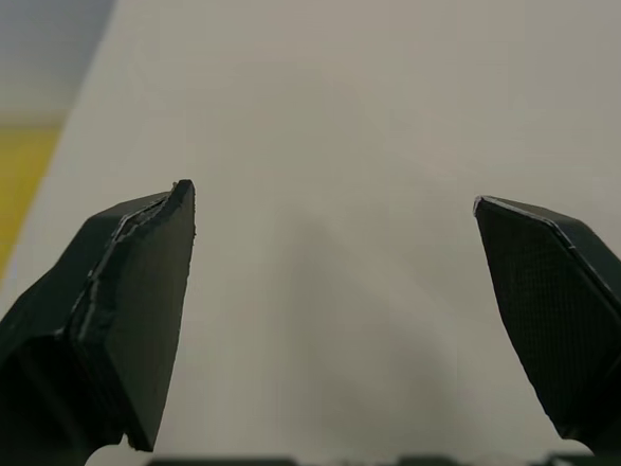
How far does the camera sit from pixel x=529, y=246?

76 mm or so.

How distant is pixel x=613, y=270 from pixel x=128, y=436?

Roughly 79 mm in a straight line.

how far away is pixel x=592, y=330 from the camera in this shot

Around 61 mm.

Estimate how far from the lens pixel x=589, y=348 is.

It's roughly 61 mm from the lens.

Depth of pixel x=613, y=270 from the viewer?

Approximately 61 mm.

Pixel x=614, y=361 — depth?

It's 57 mm away.

